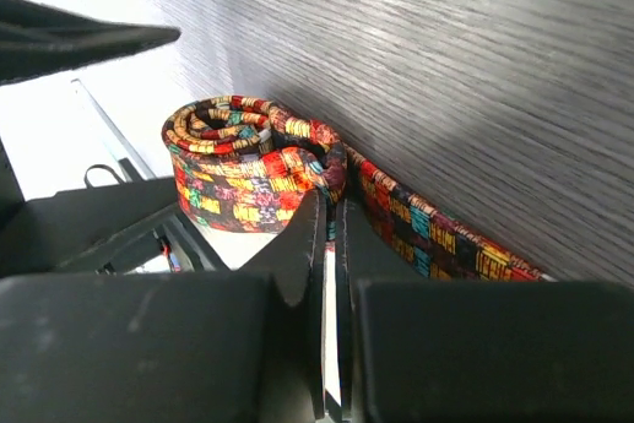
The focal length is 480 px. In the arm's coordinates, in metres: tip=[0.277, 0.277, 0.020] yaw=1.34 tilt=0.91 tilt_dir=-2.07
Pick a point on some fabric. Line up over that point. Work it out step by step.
Fabric: at (248, 157)
Going straight down, the gripper lands at: (355, 190)
Offset right in the picture ≈ -0.021 m
Offset up in the picture ≈ 0.012 m
Picture right, in the arm's axes = (cos(yaw), sin(yaw)) = (cos(1.34), sin(1.34)) = (0.229, 0.973)
Picture up, in the arm's axes = (-sin(yaw), cos(yaw)) = (-0.973, 0.229)
Move = offset right * picture right + offset up * picture up = -0.021 * (0.229, 0.973) + 0.012 * (-0.973, 0.229) = (-0.016, -0.018) m
New position = tip + move = (0.277, 0.277) + (-0.016, -0.018) = (0.261, 0.259) m
Length of the move = sqrt((-0.016)^2 + (-0.018)^2) = 0.024 m
Already lined up (within 0.02 m)? 0.024 >= 0.02, so no
